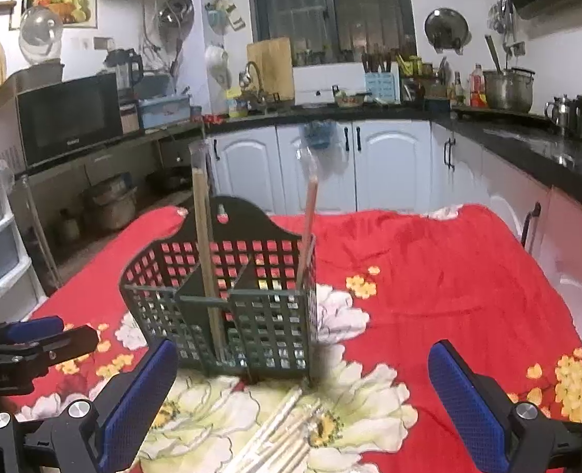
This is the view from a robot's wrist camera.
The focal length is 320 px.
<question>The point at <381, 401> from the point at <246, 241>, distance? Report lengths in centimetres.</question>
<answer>19 centimetres</answer>
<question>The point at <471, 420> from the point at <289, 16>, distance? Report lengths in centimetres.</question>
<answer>259 centimetres</answer>
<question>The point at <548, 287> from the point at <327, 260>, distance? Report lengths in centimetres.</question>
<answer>33 centimetres</answer>
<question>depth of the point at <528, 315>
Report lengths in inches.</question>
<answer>11 inches</answer>
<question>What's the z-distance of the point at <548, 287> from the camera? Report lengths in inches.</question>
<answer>12 inches</answer>
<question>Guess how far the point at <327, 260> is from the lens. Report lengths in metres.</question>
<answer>0.47 metres</answer>
